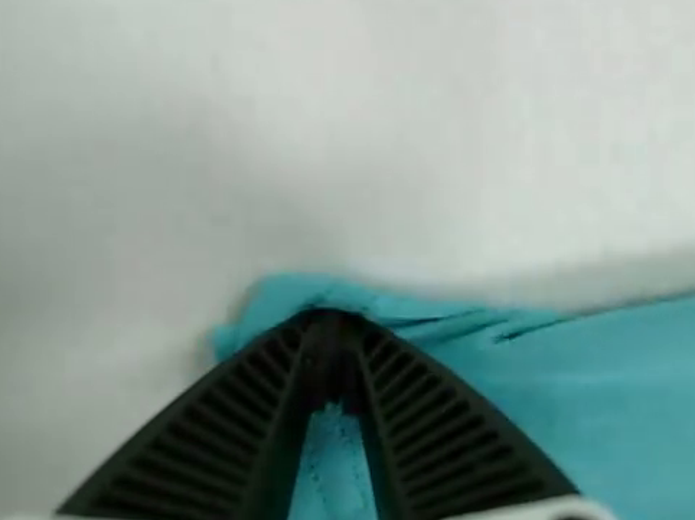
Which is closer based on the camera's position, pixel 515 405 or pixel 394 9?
pixel 394 9

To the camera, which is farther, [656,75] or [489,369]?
[489,369]

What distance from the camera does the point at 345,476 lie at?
0.458ft

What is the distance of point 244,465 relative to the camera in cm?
9.3

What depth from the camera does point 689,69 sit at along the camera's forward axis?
4.49 inches

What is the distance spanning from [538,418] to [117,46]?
11.1 centimetres

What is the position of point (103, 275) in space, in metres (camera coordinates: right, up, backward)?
(-0.048, -0.003, -0.132)

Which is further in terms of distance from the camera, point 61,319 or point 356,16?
point 61,319

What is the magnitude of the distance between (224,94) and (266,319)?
45 mm

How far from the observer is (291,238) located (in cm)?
12.7

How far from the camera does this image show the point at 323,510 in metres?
0.142

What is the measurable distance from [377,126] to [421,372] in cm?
4.5

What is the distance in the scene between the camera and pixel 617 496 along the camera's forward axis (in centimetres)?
14.5

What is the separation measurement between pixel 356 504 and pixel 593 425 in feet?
0.176

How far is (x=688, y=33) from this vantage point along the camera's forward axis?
112 mm

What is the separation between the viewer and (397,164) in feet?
0.398

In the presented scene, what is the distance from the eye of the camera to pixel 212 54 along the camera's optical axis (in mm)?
115

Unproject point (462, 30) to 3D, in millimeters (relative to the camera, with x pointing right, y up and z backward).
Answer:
(20, 40, -112)

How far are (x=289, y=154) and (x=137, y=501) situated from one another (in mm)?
64

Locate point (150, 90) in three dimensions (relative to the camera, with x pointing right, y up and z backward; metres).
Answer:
(-0.035, 0.031, -0.117)

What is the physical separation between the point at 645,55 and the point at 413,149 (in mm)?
44
